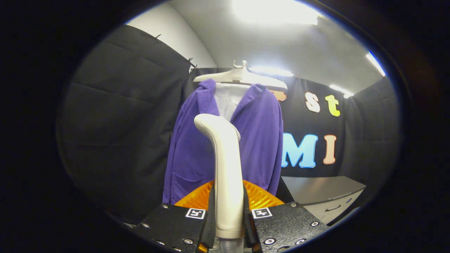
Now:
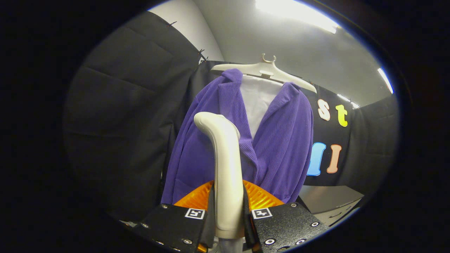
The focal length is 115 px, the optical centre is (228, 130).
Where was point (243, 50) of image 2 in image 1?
[232, 52]
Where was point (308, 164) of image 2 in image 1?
[282, 155]
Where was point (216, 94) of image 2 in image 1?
[196, 102]
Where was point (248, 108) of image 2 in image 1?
[221, 110]
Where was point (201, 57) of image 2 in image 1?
[191, 66]
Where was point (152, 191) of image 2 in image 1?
[158, 193]
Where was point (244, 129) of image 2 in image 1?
hidden
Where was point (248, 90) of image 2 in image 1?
[221, 96]
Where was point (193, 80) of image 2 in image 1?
[185, 89]
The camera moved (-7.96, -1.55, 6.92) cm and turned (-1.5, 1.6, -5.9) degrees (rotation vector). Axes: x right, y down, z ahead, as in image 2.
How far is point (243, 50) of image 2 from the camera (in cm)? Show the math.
Same point in image 1: (232, 52)
Lens distortion: too large to triangulate
Estimated depth ≈ 203.8 cm
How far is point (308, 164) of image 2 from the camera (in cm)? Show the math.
Same point in image 1: (282, 155)
Lens distortion: too large to triangulate
Estimated depth ≈ 25.8 cm
